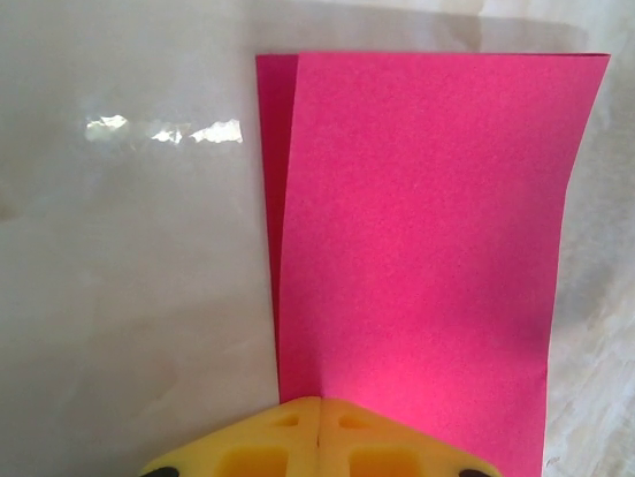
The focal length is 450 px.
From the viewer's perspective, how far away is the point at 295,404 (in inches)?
3.32

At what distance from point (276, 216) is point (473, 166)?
0.047 metres

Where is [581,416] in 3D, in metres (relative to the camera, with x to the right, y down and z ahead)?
(0.119, 0.080, 0.200)

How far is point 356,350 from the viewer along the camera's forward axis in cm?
9.1

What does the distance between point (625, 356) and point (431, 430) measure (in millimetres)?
153

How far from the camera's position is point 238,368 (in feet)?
0.254

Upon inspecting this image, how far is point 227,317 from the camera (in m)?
0.073

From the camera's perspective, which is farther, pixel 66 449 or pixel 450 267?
pixel 450 267

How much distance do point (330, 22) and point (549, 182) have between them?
7.7 cm

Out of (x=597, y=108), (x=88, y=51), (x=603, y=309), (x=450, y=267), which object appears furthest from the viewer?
(x=603, y=309)

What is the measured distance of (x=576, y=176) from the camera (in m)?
0.132

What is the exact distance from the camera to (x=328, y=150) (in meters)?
0.074

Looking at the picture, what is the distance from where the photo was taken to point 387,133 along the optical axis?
79 millimetres

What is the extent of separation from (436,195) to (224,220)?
1.77 inches

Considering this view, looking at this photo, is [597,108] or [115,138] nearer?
[115,138]

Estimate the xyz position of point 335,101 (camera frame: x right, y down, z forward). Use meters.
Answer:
(0.003, -0.021, 0.072)

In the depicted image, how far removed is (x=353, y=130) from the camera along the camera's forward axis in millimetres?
75

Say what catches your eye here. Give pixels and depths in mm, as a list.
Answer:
- sheet (426, 228): 93 mm
